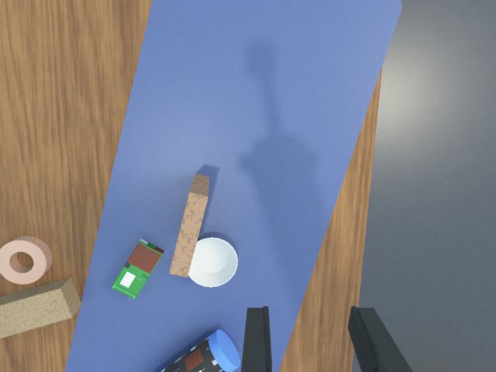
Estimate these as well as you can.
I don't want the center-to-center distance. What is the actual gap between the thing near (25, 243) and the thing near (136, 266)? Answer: about 9.3 cm
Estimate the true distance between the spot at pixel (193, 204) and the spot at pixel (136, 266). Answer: about 19.9 cm
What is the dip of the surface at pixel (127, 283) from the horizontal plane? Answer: about 0°
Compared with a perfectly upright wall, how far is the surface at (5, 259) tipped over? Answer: about 89°
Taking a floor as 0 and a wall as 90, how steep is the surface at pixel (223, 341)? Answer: about 90°
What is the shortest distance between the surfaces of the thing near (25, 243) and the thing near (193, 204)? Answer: about 18.8 cm
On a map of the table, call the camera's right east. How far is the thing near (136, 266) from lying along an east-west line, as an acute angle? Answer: about 58°
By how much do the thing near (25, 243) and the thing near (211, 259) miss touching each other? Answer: about 19.4 cm
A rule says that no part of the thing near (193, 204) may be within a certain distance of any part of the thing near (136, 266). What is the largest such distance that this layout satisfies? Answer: about 3.7 cm
